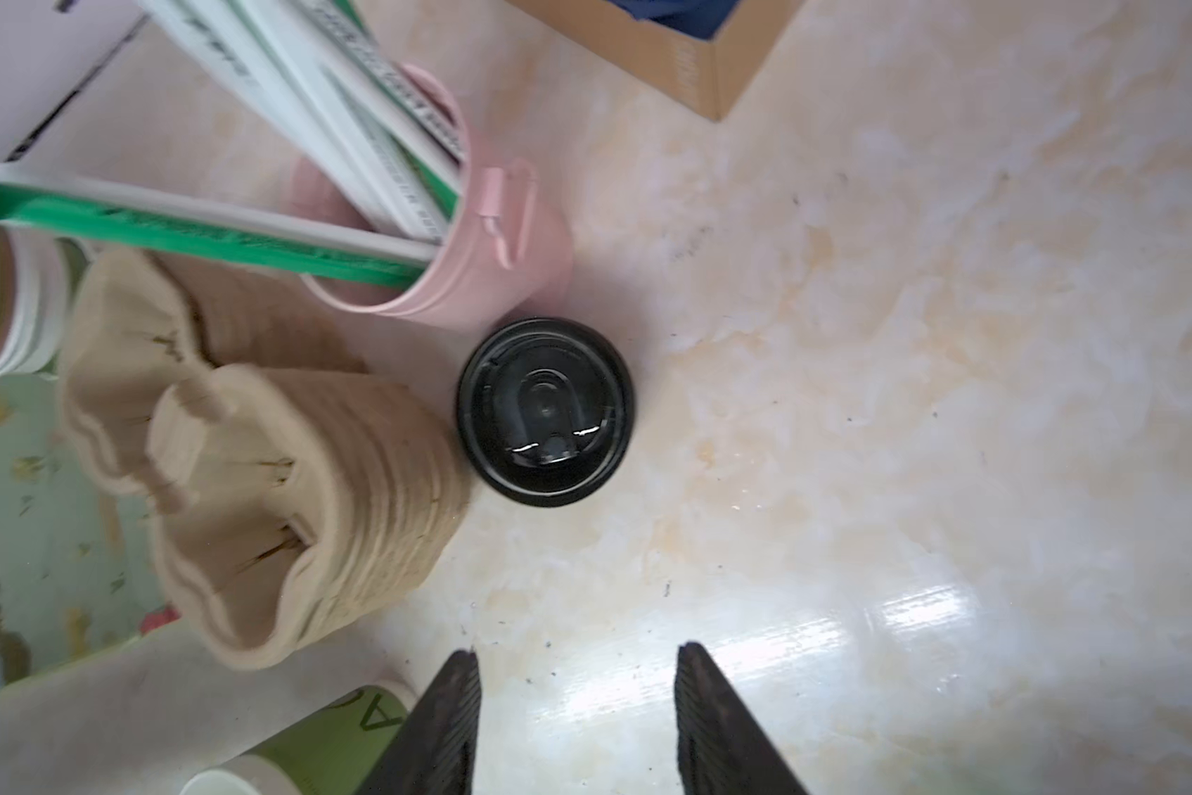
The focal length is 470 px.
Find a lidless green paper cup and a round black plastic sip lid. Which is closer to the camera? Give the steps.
Lidless green paper cup: at (277, 793), depth ≈ 21.8 cm
Round black plastic sip lid: at (544, 388), depth ≈ 25.6 cm
Comparison: 21.8 < 25.6
Closer: lidless green paper cup
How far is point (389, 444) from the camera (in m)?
0.21
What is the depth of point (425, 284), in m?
0.18
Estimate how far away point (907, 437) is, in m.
0.23
